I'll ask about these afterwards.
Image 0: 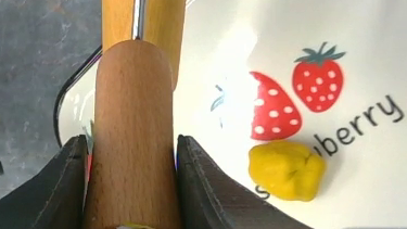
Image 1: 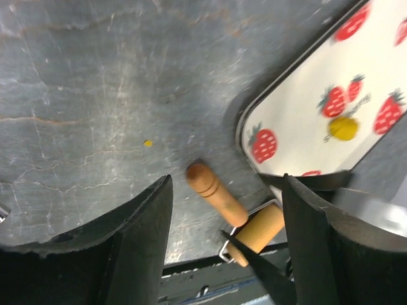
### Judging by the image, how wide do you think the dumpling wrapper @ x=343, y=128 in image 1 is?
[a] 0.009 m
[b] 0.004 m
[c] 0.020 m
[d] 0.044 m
d

